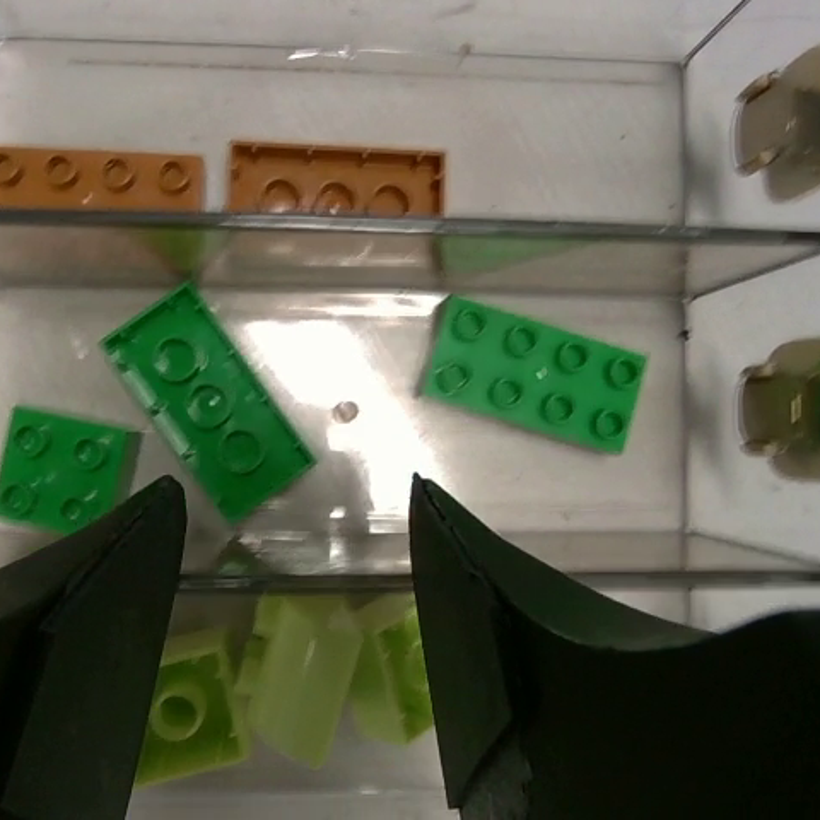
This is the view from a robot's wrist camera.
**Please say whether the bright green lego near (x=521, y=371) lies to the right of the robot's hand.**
Yes.

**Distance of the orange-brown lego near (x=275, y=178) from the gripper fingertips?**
Approximately 0.098 metres.

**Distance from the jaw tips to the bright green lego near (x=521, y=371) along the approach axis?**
Approximately 0.055 metres.

